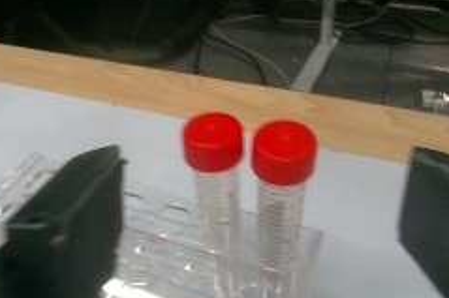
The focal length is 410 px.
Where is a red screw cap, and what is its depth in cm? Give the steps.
Position in the image: (215, 130)
Edge pixels: (212, 113), (212, 171)
Apparent size = 171 - 113 = 58 px
Actual size ≈ 2.0 cm
Depth = focal length × actual size / apparent size = 410 × 2.0 / 58 = 14.1 cm
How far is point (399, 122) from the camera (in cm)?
35.8
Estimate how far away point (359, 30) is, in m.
1.752
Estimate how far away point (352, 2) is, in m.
1.968
